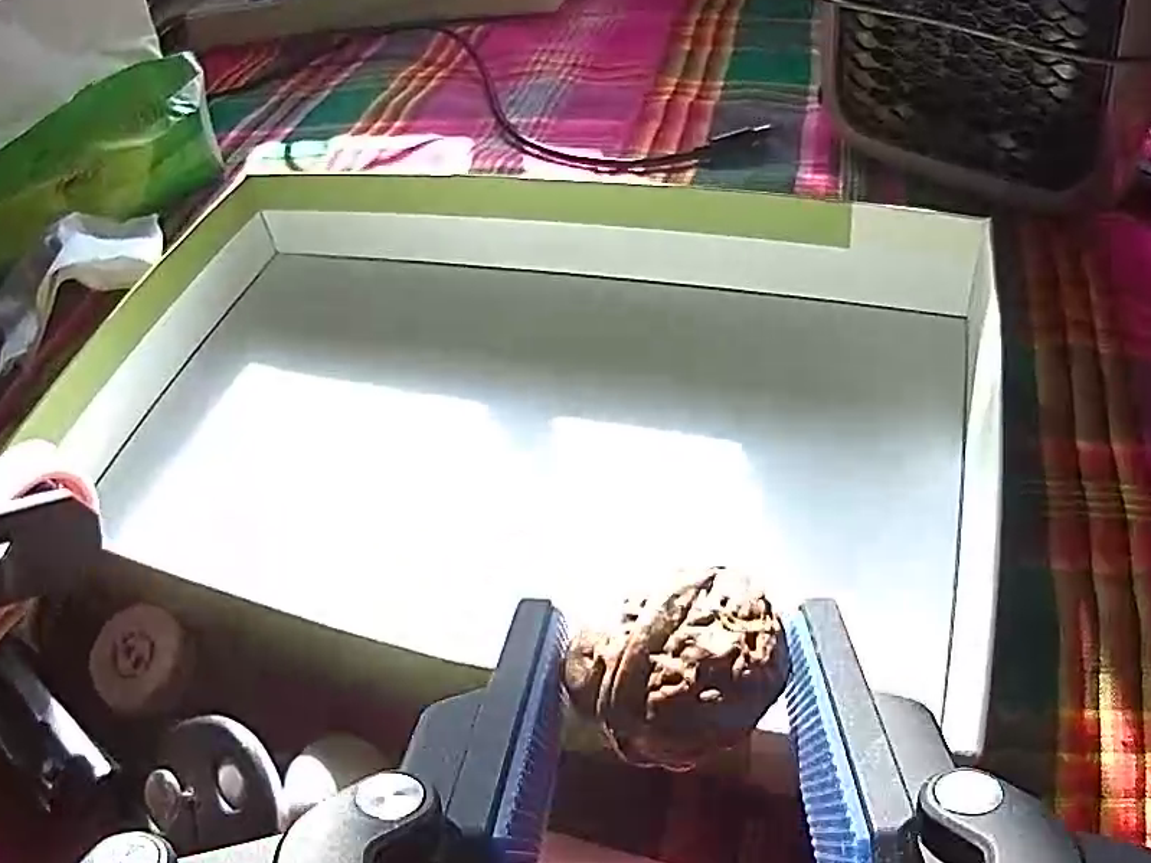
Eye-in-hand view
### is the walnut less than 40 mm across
Yes.

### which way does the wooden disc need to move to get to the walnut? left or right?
right

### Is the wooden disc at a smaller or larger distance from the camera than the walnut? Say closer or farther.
farther

